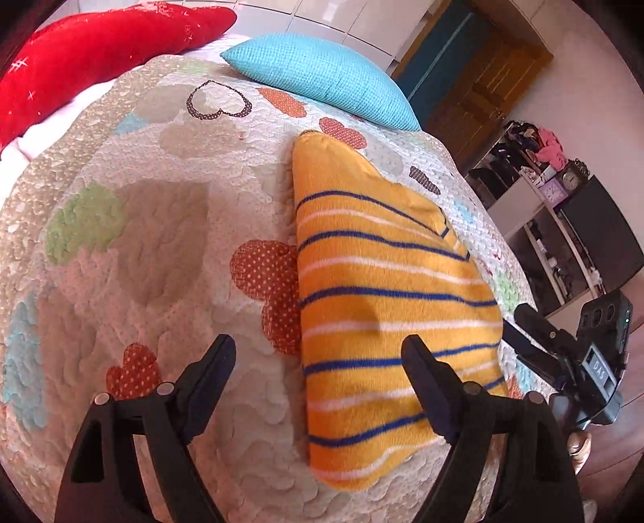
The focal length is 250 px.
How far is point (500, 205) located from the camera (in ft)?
4.44

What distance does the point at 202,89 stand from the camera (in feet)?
0.94

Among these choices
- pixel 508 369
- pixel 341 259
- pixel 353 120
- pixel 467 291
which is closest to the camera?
pixel 341 259

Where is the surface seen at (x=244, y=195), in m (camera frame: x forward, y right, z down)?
(0.216, -0.069, -0.070)

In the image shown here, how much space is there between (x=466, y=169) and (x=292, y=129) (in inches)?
94.70

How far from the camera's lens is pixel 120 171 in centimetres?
17.1

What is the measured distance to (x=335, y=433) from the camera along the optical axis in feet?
0.35

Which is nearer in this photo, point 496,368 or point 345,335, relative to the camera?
point 345,335

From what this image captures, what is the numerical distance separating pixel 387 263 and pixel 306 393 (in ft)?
0.32

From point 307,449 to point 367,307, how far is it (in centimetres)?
9.8

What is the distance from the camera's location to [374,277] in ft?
0.50

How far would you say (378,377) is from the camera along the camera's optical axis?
0.12 m

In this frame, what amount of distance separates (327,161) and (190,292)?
166 mm

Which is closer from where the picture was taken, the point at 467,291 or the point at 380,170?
the point at 467,291

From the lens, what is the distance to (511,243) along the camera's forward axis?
133.8 centimetres

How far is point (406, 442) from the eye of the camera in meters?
0.11

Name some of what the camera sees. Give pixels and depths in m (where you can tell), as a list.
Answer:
- yellow-orange garment [382, 282]: 0.152 m
- blue pillow [322, 77]: 0.360 m
- wooden door [483, 81]
- heart-patterned quilt [161, 241]: 0.159 m
- red pillow [93, 52]

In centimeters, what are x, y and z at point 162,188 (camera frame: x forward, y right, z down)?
(18.3, -14.2, -7.4)
